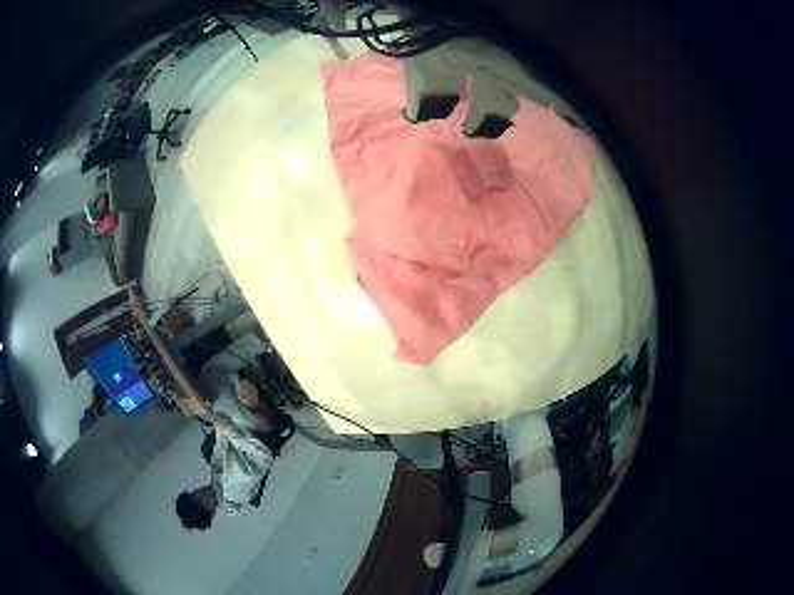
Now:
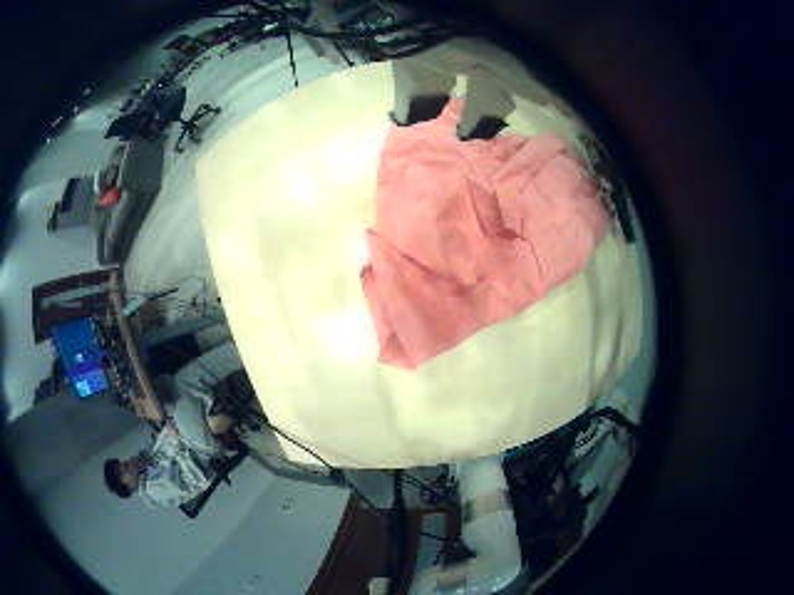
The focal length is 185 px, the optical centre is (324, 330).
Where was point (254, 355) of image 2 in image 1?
[283, 337]
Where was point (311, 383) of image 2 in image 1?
[345, 354]
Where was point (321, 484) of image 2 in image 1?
[367, 451]
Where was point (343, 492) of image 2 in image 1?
[389, 456]
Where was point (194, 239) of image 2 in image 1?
[202, 237]
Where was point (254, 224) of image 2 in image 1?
[253, 202]
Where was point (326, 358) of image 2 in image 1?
[356, 326]
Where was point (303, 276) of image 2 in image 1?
[317, 244]
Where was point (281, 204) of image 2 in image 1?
[277, 175]
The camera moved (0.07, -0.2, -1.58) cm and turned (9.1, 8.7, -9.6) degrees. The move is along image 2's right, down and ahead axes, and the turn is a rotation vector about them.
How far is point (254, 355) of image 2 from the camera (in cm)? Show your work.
In image 1: (283, 337)
Lens distortion: small
Corrected for the turn = (283, 337) rotated by (-9.1, -8.7, 9.6) degrees = (248, 358)
Parallax in x = 248 - 254 = -6 px, too small to triangulate
Depth ≈ 34.2 cm
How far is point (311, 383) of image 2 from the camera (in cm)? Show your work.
In image 1: (345, 354)
Lens distortion: small
Corrected for the turn = (345, 354) rotated by (-9.1, -8.7, 9.6) degrees = (310, 385)
Parallax in y = 385 - 383 = 2 px, too small to triangulate
Depth ≈ 30.9 cm
